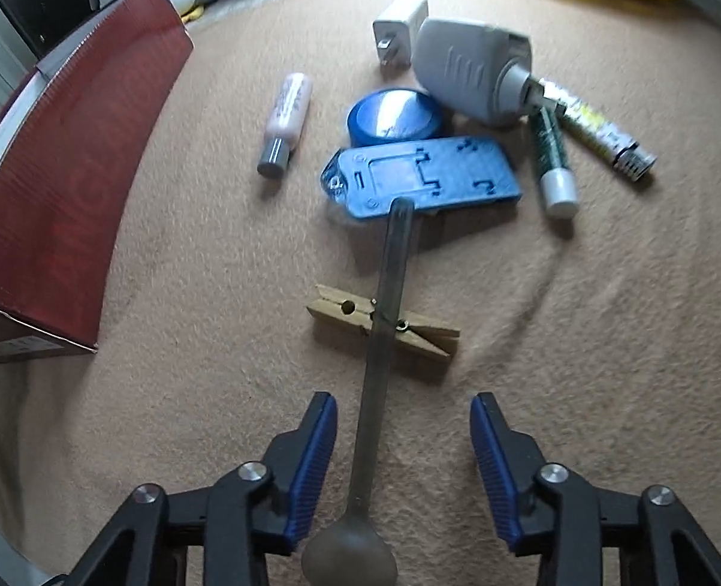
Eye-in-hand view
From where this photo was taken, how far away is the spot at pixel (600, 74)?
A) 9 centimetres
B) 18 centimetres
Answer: B) 18 centimetres
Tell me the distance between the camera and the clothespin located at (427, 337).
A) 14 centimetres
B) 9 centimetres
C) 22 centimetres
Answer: A) 14 centimetres
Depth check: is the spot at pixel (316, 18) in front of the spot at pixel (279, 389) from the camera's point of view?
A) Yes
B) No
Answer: B) No
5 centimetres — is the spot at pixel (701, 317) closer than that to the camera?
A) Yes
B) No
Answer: B) No
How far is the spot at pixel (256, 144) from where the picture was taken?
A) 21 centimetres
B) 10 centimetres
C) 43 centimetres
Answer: A) 21 centimetres
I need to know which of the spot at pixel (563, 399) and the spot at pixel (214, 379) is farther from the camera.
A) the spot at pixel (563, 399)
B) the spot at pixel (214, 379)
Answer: B) the spot at pixel (214, 379)
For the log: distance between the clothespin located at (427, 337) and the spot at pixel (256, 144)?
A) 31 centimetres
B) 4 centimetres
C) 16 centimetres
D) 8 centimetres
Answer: C) 16 centimetres
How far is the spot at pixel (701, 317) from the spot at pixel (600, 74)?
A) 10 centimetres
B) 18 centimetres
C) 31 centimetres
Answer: B) 18 centimetres
